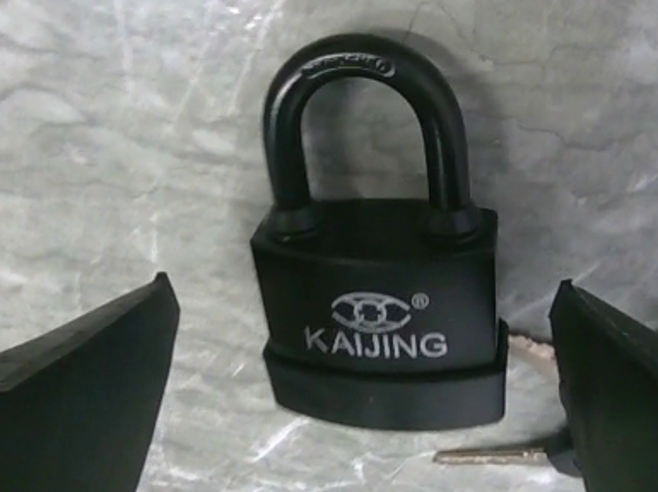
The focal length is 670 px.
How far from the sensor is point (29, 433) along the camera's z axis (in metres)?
0.10

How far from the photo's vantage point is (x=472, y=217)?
0.14m

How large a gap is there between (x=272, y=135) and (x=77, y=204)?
67mm

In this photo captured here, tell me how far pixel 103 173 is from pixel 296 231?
56 millimetres

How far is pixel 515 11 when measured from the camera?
0.12 meters

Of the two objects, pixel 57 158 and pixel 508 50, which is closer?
pixel 508 50

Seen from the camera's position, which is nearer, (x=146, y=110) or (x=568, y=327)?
(x=568, y=327)

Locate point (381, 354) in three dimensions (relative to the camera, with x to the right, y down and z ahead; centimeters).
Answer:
(1.2, 2.3, 14.6)

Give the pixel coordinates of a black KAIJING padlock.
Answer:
(375, 304)

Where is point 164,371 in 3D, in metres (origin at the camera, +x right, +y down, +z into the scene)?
(-0.035, 0.027, 0.148)

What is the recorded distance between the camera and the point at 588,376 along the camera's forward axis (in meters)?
0.12

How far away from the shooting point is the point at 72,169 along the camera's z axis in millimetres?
170

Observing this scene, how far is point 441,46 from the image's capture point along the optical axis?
0.430 ft

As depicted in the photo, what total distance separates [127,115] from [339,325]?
68 millimetres

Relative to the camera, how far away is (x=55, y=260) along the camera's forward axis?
190mm

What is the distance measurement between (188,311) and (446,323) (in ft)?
0.27

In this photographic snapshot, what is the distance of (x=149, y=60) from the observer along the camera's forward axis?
147 millimetres

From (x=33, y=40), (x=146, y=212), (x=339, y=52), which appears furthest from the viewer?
(x=146, y=212)
